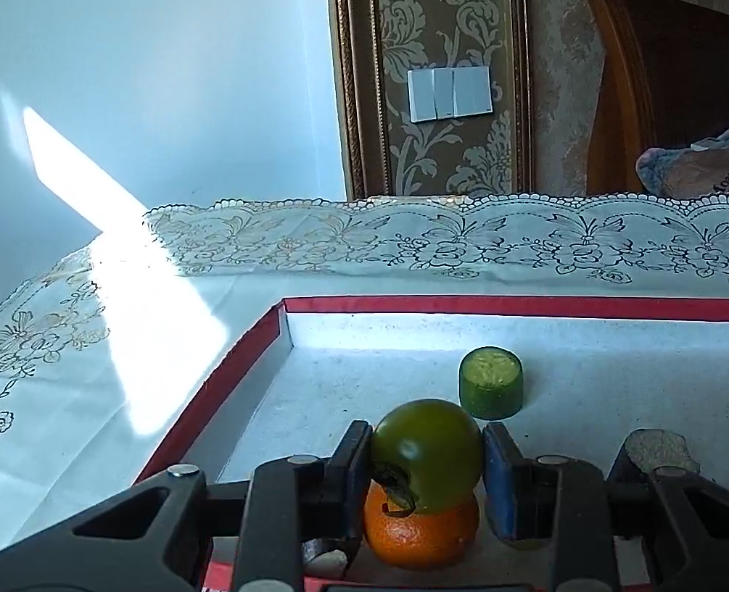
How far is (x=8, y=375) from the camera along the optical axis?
34.9cm

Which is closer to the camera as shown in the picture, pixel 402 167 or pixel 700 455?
pixel 700 455

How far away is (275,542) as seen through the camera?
0.252ft

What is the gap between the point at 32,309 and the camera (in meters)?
0.46

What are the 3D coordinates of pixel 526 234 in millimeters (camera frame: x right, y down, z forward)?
(151, -58, 491)

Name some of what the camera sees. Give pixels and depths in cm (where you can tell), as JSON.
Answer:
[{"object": "red-rimmed tray", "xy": [527, 306], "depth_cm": 30.4}, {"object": "lace-covered counter", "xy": [505, 248]}]

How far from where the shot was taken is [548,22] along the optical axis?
3.284 ft

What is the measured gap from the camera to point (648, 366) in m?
0.28

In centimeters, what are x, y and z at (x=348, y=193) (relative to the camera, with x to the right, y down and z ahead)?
(-2.7, -16.2, 85.7)

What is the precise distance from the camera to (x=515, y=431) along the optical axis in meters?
0.25

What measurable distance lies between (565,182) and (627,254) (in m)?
0.80

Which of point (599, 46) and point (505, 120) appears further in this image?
point (599, 46)

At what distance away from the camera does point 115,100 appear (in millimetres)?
715

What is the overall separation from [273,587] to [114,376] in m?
0.32

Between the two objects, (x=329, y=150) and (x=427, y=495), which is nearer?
(x=427, y=495)

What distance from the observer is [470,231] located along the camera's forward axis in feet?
1.67

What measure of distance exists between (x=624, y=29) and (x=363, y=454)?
3.970ft

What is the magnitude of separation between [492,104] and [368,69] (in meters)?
0.27
